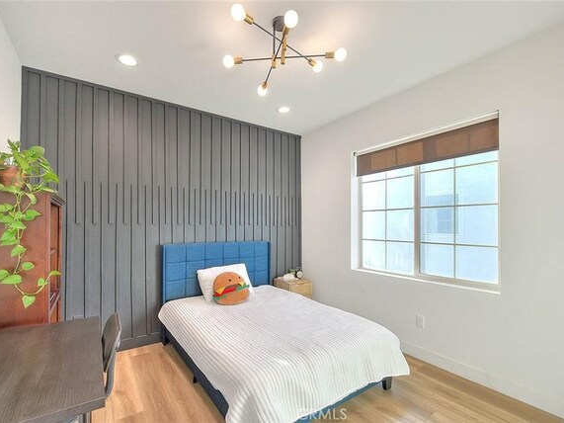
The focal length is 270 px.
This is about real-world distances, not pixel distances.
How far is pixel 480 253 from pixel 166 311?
9.88 feet

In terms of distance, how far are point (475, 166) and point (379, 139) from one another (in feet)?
3.23

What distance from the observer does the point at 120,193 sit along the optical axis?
2.80 meters

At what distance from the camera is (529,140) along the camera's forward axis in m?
2.04

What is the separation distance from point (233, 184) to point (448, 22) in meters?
2.65

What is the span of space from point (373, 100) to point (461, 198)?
1382 mm

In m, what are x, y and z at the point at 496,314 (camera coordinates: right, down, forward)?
(1.72, 0.83, 2.18)

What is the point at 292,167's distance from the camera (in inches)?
165

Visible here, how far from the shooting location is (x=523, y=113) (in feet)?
6.77

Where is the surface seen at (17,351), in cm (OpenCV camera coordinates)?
(-118, 62, 119)

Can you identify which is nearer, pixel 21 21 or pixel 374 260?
pixel 21 21

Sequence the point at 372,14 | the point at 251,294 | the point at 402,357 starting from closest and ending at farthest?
the point at 372,14 < the point at 402,357 < the point at 251,294

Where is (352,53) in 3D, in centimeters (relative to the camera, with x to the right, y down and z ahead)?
(56, -127, 219)

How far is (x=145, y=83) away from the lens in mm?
2639

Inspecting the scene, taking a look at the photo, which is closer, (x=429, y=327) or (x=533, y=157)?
(x=533, y=157)

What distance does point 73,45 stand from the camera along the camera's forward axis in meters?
2.08

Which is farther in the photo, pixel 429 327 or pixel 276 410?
pixel 429 327

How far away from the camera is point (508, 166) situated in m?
2.14

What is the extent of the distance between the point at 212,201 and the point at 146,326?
5.15 feet

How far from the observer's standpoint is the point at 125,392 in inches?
82.8

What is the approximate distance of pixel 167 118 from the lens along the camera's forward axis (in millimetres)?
3075

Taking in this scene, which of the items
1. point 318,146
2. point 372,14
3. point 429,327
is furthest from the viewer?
point 318,146

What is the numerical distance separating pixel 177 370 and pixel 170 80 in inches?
106
